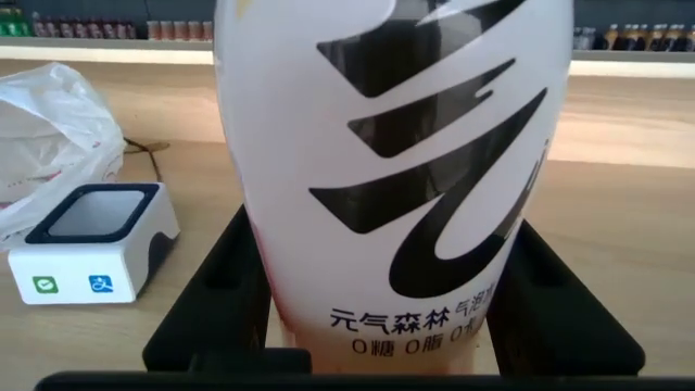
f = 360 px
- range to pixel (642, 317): 0.289 meters
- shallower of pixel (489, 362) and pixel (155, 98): pixel (489, 362)
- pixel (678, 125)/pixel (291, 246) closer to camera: pixel (291, 246)
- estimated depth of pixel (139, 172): 0.527 meters
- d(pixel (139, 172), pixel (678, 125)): 0.781 meters
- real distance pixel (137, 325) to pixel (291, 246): 0.266 meters
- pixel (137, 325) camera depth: 0.272 meters
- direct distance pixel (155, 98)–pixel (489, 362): 0.640 meters
